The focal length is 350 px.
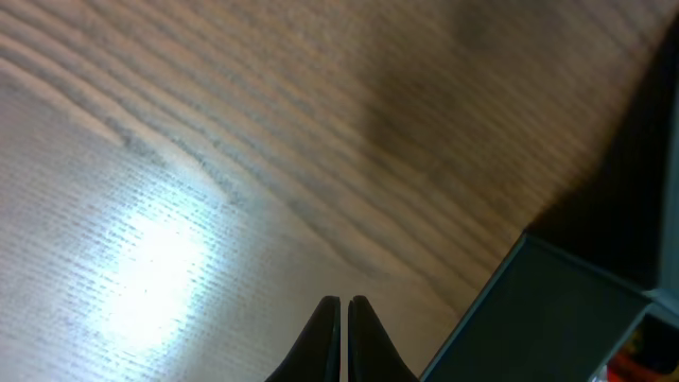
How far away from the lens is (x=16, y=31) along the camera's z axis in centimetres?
16.3

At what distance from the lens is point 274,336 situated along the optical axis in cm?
21.2

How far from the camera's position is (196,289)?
20.0 cm

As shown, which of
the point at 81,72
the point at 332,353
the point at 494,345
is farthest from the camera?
the point at 494,345

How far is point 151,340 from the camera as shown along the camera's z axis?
0.666ft

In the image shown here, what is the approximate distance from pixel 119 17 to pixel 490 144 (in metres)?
0.208

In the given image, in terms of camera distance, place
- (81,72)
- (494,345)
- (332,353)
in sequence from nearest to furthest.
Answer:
(332,353), (81,72), (494,345)

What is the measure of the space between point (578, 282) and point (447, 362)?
0.310 feet

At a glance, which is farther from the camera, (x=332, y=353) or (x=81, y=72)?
(x=81, y=72)

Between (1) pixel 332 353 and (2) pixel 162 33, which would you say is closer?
(1) pixel 332 353

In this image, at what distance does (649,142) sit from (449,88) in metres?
0.140

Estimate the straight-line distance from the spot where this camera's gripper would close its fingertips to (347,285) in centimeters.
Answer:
11.8

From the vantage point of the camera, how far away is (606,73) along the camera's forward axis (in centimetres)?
20.3

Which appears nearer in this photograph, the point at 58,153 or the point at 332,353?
the point at 332,353

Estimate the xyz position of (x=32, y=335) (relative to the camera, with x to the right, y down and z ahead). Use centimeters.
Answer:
(-17.6, 8.2, 19.4)

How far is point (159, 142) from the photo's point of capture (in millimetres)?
181

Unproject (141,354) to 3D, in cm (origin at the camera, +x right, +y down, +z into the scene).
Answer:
(-12.0, 9.8, 20.4)

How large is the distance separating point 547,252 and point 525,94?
91mm

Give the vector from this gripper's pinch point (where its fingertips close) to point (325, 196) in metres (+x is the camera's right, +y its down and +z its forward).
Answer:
(-0.009, -0.031, 0.102)

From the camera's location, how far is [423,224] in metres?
0.209

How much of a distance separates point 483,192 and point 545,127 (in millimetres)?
54

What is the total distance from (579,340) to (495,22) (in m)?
0.167

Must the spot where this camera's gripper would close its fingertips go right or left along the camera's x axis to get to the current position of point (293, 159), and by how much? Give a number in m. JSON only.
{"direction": "left", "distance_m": 0.026}

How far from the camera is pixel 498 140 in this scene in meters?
0.203

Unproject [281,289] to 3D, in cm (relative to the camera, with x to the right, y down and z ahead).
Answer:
(-3.6, 5.9, 20.6)

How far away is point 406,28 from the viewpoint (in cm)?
18.4

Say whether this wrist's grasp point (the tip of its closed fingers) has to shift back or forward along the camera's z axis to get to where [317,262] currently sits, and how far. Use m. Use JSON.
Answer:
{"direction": "forward", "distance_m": 0.110}
